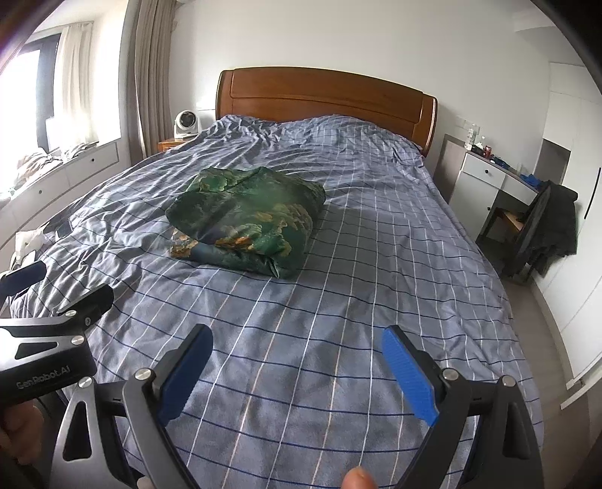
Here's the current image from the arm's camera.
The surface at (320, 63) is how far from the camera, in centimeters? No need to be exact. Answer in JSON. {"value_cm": 140}
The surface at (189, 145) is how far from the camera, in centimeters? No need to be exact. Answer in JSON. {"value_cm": 120}
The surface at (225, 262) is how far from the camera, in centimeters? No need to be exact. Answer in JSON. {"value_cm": 40}
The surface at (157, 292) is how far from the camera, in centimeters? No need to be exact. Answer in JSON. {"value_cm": 35}
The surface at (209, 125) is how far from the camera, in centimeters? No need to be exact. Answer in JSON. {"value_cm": 194}
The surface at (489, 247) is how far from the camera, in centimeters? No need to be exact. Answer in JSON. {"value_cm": 167}
